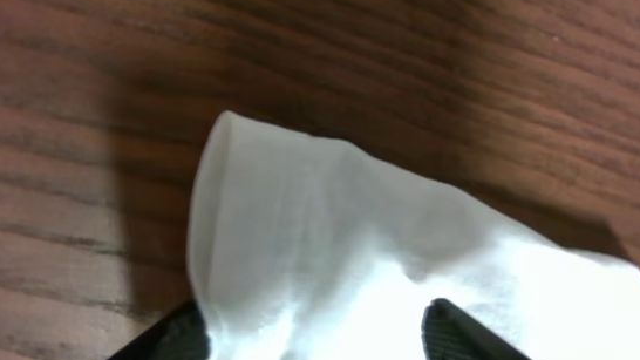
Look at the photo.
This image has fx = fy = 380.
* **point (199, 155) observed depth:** 3.6 inches
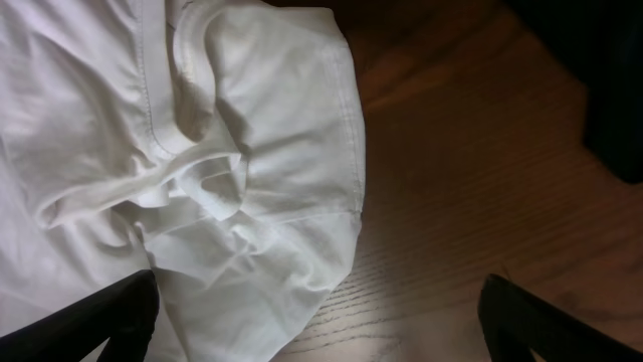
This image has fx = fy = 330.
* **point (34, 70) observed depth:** 7.2 inches
